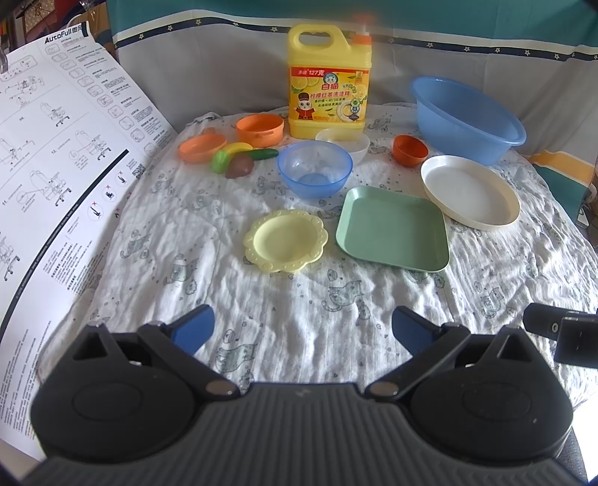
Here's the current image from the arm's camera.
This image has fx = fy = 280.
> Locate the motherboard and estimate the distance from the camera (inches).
Not in frame.
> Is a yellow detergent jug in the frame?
Yes.
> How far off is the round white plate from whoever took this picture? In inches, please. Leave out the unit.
16.1
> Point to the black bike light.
No black bike light in view.
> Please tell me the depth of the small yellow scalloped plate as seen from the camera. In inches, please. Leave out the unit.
13.1
